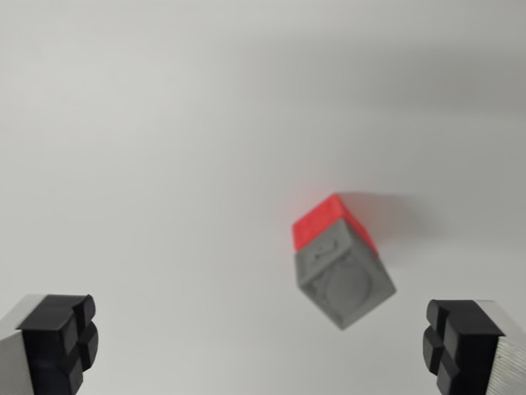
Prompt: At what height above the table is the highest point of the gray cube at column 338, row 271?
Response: 11.0 centimetres

